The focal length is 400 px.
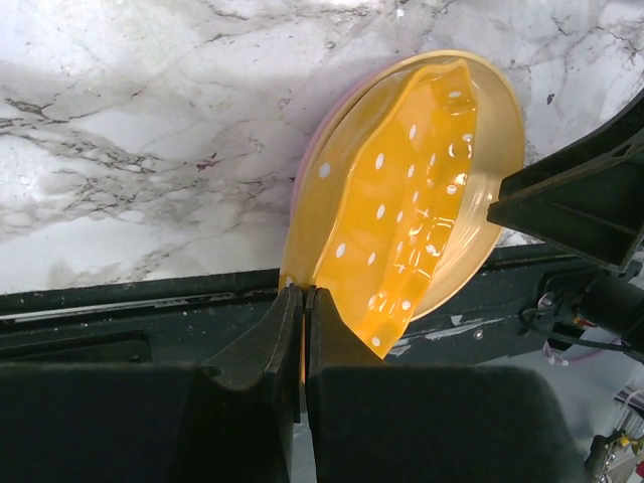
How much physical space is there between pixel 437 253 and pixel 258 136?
147 millimetres

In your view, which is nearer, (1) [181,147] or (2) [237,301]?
(1) [181,147]

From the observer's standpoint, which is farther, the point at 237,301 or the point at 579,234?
the point at 237,301

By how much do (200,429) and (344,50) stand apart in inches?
9.76

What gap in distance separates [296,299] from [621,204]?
197mm

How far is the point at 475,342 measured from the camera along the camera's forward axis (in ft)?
1.426

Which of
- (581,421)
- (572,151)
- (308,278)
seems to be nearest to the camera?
(308,278)

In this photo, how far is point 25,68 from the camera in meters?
0.181

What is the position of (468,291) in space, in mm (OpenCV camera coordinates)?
(144, 45, 396)

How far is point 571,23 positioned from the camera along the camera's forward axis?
0.312 metres

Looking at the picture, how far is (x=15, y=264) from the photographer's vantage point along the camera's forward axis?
0.212 m

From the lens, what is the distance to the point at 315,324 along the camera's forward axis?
0.102m

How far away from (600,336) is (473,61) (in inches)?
19.81

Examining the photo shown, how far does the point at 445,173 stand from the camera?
0.879 ft

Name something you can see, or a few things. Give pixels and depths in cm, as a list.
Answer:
- tan plate (500,121): 29.0 cm

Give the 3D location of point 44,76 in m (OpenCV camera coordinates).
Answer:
(-0.134, -0.081, 0.186)

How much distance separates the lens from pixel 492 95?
273mm

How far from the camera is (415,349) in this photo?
15.47 inches
